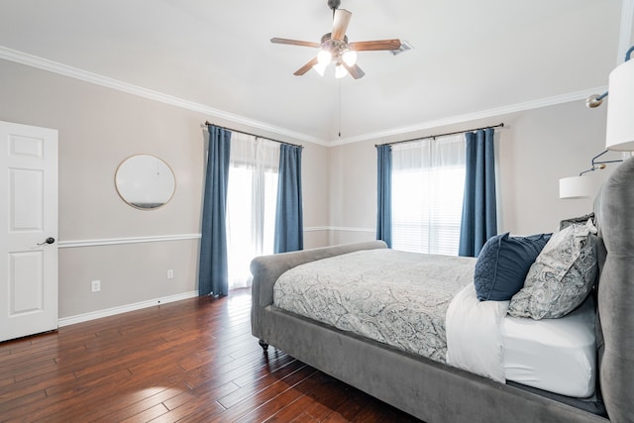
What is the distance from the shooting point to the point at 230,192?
4.46 m

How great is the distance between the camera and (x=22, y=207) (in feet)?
9.03

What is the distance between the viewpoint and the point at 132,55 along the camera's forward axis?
3191 mm

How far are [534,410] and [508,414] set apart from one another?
11 centimetres

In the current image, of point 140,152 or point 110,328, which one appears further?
point 140,152

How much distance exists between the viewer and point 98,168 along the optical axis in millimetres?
3275

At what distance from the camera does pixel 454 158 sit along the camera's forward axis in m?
4.50

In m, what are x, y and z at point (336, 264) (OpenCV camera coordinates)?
(0.17, 0.46, 2.51)

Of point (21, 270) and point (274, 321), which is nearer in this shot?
point (274, 321)

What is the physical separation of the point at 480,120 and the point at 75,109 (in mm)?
5293

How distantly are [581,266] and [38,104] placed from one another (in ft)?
14.8

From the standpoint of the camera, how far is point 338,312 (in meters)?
1.90

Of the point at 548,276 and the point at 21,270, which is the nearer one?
the point at 548,276

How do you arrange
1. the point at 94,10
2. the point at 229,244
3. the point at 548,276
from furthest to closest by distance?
the point at 229,244, the point at 94,10, the point at 548,276

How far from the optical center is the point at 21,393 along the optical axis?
193 cm

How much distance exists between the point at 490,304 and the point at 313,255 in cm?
162

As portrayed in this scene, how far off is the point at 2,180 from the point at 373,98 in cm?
467

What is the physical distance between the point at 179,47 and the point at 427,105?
3.56 metres

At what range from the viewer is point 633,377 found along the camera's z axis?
941mm

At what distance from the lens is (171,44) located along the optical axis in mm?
3219

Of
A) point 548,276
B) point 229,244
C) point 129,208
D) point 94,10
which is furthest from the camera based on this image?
point 229,244

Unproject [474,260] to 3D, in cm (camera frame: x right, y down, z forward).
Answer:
(151, 47, 274)

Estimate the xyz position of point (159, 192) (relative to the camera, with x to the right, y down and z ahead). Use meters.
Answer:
(-2.05, -0.25, 3.73)
